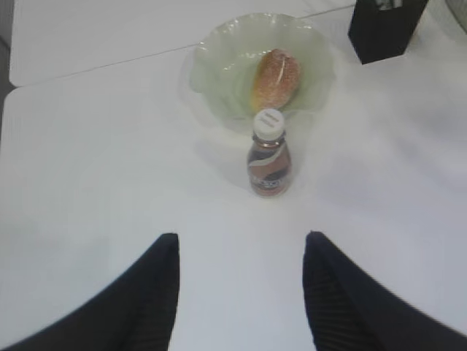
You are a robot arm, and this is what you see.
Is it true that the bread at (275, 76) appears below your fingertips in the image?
No.
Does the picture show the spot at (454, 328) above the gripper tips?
No.
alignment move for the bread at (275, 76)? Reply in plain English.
Needs 0.055 m right and 0.004 m up to point at the bread at (275, 76).
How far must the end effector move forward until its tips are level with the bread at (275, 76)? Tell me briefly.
Approximately 0.434 m.
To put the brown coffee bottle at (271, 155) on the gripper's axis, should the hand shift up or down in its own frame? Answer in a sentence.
For pointing at the brown coffee bottle at (271, 155), the required vertical shift in the gripper's frame is down.
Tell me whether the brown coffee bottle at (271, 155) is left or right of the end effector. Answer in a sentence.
I'd say right.
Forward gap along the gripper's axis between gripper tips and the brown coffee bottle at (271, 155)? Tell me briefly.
0.281 m.
